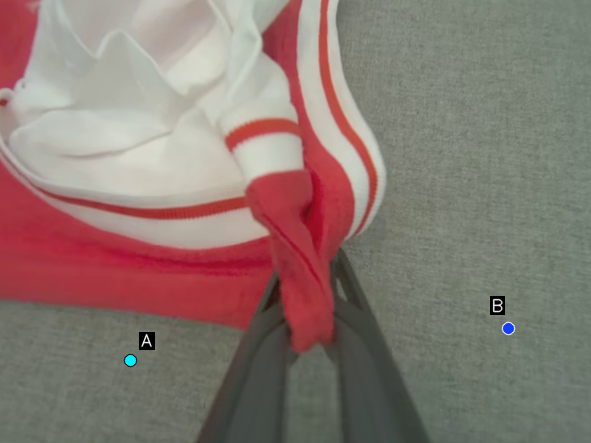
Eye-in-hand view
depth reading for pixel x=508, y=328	11.4 cm
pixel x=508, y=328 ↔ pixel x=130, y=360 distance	12.3 cm
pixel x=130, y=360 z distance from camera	11.5 cm
